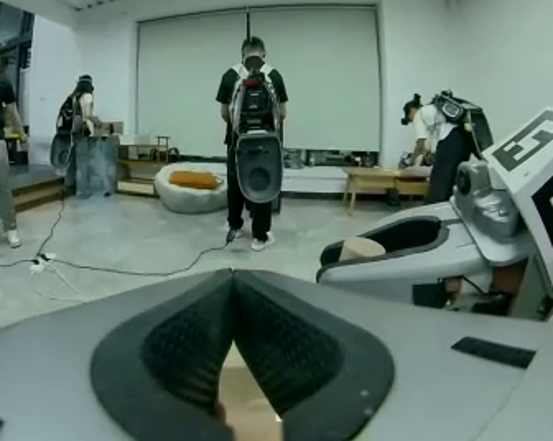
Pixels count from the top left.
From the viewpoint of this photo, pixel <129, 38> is 8 feet away.
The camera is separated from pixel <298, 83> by 10 feet.
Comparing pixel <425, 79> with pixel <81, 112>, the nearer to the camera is pixel <81, 112>.
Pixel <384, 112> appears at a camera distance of 10 feet.
